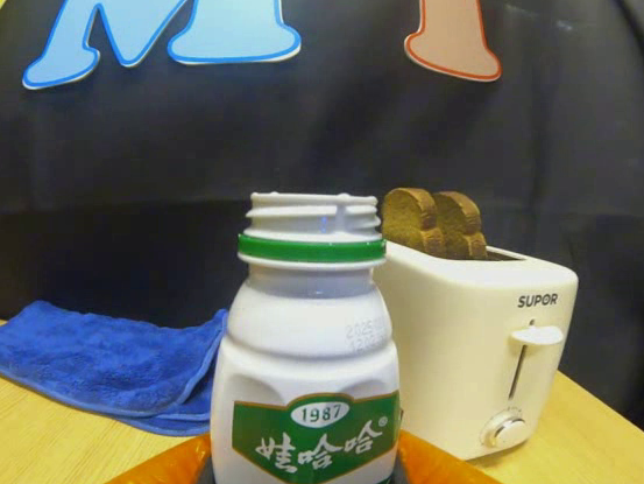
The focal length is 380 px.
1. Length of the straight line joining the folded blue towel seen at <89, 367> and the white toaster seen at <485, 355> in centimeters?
around 32.9 centimetres
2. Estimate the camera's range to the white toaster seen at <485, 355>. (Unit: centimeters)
around 19.3 centimetres
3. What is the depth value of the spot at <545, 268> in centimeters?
around 21.0 centimetres
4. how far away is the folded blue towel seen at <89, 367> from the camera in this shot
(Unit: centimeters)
around 28.0 centimetres
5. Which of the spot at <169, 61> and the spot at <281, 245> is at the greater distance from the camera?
the spot at <169, 61>
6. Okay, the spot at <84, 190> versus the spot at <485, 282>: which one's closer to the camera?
the spot at <485, 282>
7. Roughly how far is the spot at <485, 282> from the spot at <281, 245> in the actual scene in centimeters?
around 14.8 centimetres
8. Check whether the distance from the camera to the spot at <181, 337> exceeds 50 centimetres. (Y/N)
N
